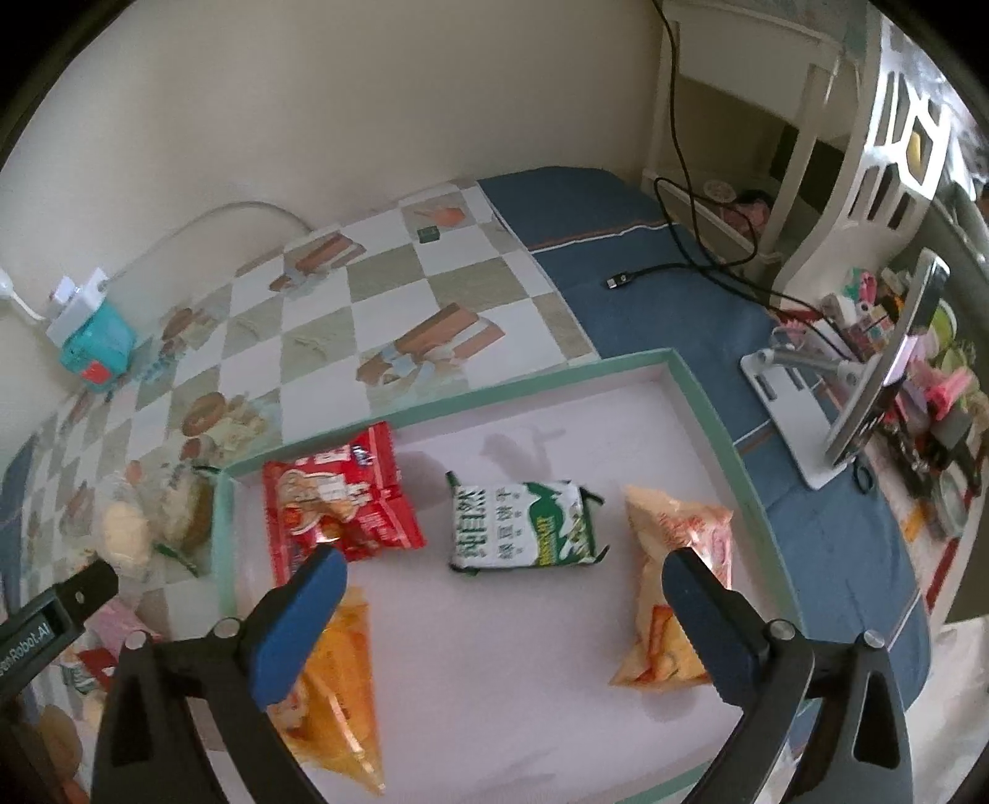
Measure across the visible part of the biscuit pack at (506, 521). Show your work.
True size ~ 6.5 cm
Endpoints: (453, 523), (593, 519)
Size in the image = sqrt((593 - 453)**2 + (523 - 519)**2) = 140 px
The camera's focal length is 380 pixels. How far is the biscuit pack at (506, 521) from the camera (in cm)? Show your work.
Distance = focal length * true size / size in the image = 380 * 6.5 / 140 = 17.6 cm
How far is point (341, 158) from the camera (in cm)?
29.4
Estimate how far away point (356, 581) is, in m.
0.18
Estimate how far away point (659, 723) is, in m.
0.14
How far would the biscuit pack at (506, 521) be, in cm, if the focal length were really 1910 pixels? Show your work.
Distance = focal length * true size / size in the image = 1910 * 6.5 / 140 = 88.7 cm
